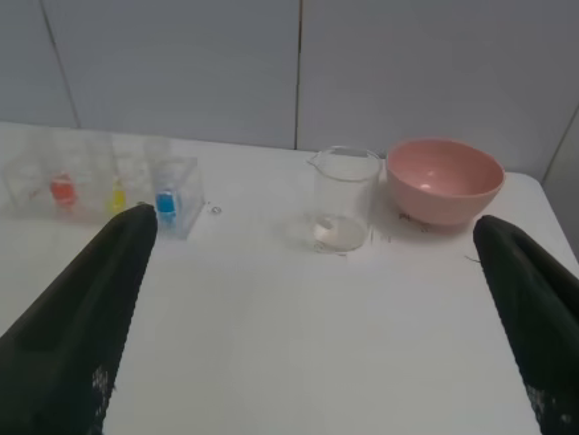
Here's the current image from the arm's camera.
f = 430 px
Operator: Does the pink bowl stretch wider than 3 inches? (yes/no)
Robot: yes
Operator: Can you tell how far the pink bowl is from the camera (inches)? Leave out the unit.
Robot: 24.2
